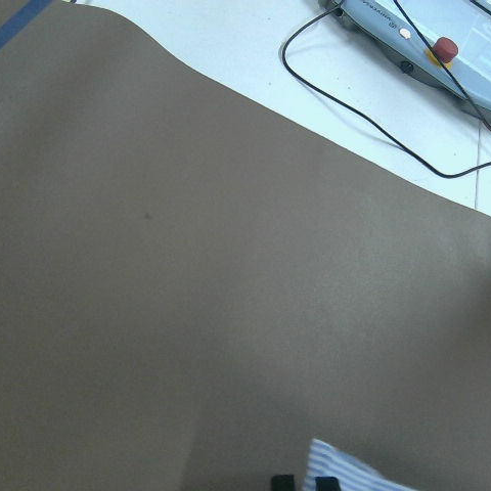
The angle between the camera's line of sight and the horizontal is 57 degrees.
